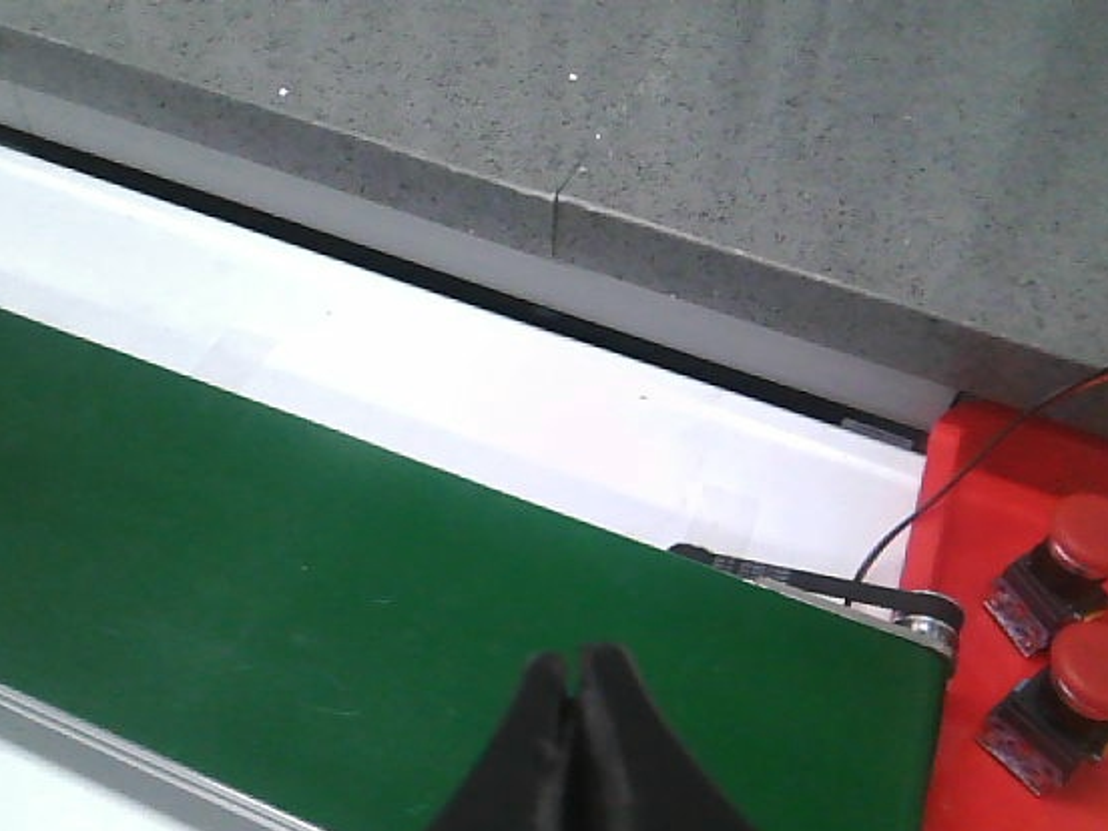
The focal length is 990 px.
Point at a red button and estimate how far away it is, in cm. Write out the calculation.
Position in the image: (1102, 671)
Edge pixels: (1103, 625), (1103, 719)
Size in the image = 719 - 625 = 94 px
Real size ~ 3.5 cm
Distance = focal length * real size / size in the image = 990 * 3.5 / 94 = 36.9 cm
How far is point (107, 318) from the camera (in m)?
0.552
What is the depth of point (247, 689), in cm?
34.4
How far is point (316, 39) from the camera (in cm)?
57.1
